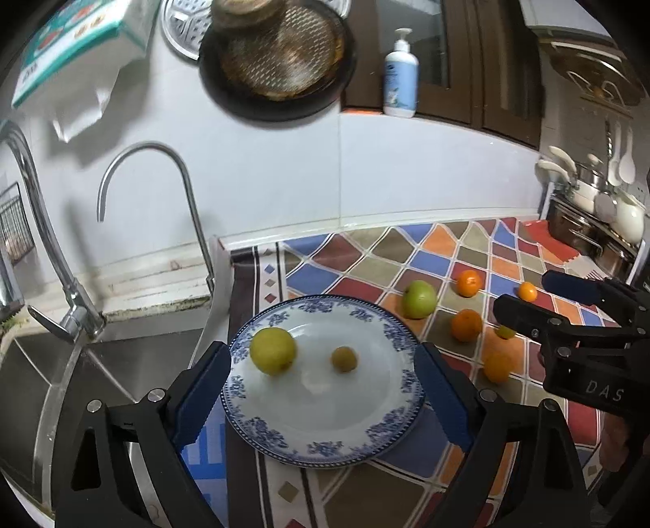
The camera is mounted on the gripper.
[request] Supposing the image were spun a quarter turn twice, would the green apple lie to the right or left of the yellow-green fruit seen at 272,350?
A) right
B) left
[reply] B
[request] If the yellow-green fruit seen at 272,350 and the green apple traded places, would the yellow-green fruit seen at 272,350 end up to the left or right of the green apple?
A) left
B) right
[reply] B
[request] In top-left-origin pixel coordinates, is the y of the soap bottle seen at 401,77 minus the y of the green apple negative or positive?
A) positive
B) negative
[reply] B
